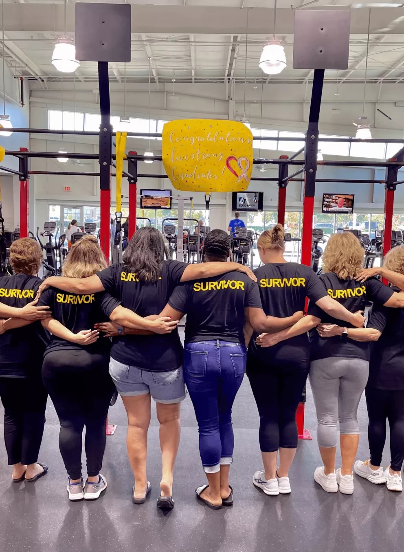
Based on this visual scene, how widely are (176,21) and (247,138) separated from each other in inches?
264

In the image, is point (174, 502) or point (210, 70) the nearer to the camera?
point (174, 502)

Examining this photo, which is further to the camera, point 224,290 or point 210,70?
point 210,70

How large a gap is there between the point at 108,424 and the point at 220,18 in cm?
800

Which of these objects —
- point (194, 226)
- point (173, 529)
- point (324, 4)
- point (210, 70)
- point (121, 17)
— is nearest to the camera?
point (173, 529)

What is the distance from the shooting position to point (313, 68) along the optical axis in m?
2.82

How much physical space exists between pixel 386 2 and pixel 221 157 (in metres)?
7.29

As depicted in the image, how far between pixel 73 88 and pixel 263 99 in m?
7.02

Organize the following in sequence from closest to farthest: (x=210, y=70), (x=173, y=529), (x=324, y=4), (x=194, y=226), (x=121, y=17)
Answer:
(x=173, y=529) < (x=121, y=17) < (x=324, y=4) < (x=210, y=70) < (x=194, y=226)

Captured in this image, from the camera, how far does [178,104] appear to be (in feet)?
50.6

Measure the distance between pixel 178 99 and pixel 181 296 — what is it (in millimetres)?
14669

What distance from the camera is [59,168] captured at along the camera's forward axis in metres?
15.7

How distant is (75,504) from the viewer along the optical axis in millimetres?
2430

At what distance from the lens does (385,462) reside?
2939 mm

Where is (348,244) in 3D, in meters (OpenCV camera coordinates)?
(0.87, -0.18, 2.47)

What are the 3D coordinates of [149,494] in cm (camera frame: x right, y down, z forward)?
(-32, 132, 253)

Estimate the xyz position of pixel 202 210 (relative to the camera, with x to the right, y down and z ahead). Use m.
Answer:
(0.01, -2.56, 16.42)

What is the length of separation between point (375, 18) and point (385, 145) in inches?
339

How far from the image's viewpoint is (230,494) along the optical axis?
2480 mm

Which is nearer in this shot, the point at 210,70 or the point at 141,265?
the point at 141,265

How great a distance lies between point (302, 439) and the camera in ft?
10.6

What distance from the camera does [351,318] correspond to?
2.38 meters

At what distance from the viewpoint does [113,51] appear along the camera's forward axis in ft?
9.25
